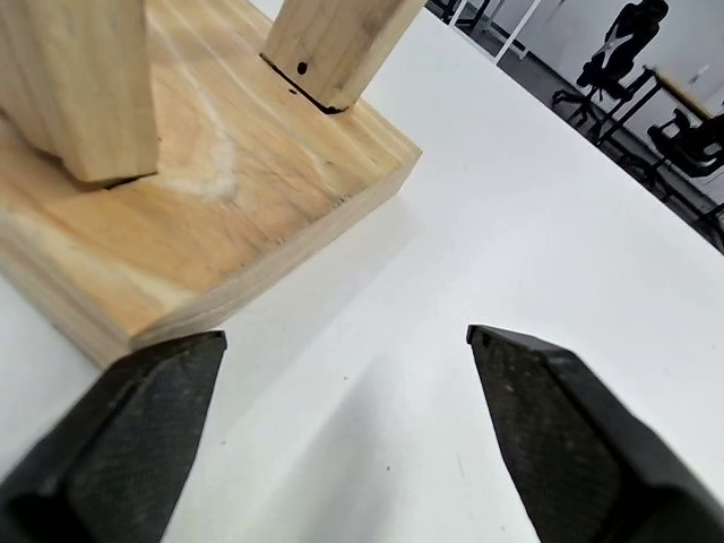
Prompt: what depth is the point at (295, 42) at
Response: 15.9 centimetres

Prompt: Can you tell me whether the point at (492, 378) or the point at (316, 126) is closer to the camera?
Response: the point at (492, 378)

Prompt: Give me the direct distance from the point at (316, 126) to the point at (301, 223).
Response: 6.7 centimetres

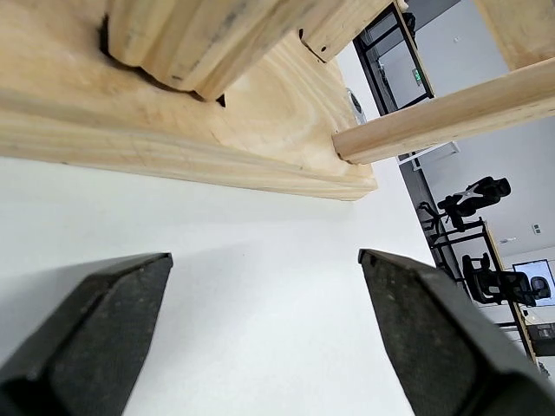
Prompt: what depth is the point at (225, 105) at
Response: 11.1 centimetres

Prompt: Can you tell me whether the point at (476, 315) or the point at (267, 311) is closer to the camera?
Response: the point at (476, 315)

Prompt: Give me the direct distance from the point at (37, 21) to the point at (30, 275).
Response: 6.9 centimetres

